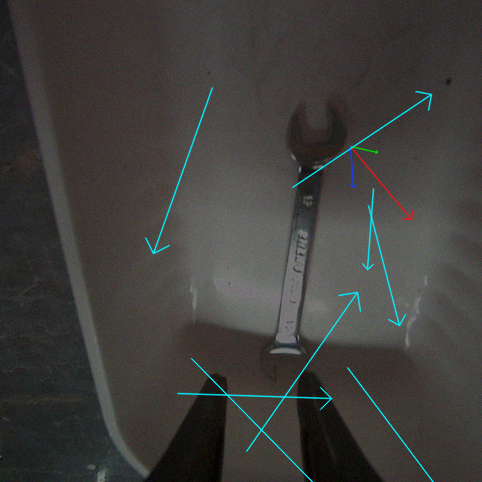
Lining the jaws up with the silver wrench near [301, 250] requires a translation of two centimetres to the right and two centimetres up.
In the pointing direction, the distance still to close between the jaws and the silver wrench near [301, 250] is seven centimetres.
